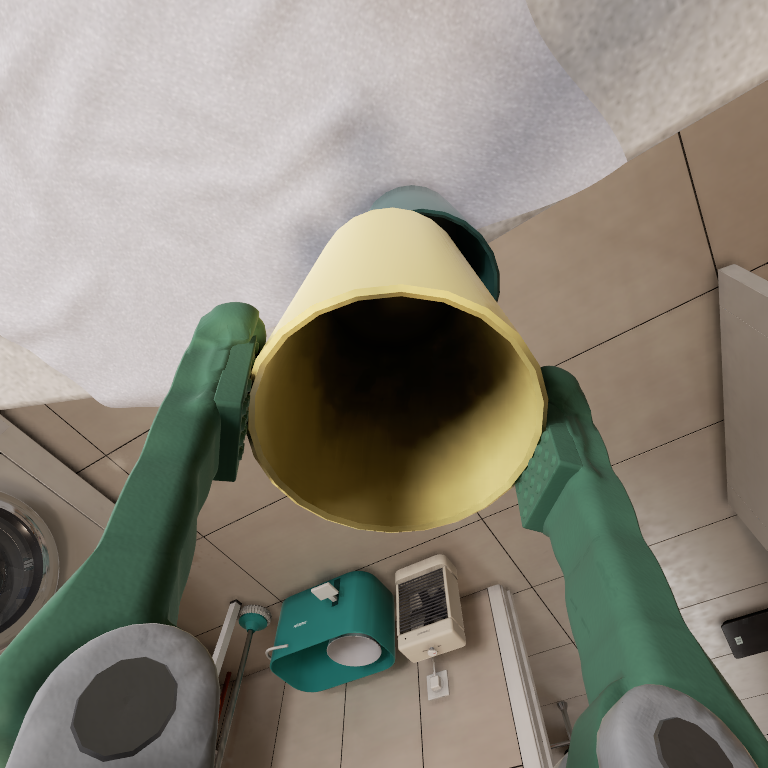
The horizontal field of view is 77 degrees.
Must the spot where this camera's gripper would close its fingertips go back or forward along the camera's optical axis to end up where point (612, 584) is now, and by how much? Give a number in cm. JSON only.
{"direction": "back", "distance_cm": 5.4}

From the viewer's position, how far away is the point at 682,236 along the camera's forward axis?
3.869 feet

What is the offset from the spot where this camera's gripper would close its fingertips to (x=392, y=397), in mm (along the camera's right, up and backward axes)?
(1, -5, -45)

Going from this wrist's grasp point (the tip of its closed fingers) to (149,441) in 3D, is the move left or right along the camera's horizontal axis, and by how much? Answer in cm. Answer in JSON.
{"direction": "left", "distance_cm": 4.3}

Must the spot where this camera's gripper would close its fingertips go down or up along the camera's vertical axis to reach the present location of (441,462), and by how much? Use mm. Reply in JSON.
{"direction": "down", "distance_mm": 24}

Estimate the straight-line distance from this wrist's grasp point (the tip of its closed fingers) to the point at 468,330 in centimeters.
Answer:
5.4

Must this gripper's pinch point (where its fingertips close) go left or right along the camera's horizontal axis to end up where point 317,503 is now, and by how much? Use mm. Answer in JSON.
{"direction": "left", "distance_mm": 20}

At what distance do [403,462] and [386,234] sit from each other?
7.0 centimetres

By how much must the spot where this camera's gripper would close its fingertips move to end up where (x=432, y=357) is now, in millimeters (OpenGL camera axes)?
(17, 10, -58)

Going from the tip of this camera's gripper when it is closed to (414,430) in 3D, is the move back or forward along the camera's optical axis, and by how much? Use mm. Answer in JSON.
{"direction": "forward", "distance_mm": 28}

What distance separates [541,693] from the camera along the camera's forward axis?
2325 millimetres

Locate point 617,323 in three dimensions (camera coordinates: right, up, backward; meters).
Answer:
(0.631, 0.163, -1.302)

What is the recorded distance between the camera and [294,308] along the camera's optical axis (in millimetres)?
109

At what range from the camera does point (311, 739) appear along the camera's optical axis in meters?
1.829

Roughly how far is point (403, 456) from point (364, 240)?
67 millimetres

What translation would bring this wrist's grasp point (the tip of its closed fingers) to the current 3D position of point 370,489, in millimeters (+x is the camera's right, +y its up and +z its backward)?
(-6, -31, -7)

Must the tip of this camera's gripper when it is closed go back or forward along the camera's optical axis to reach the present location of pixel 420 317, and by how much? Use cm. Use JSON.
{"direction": "forward", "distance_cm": 6.8}

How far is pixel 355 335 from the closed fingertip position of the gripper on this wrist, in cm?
7.7

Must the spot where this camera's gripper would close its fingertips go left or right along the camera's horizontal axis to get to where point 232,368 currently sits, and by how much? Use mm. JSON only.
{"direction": "left", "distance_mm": 35}

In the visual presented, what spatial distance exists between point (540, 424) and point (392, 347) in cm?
10.6
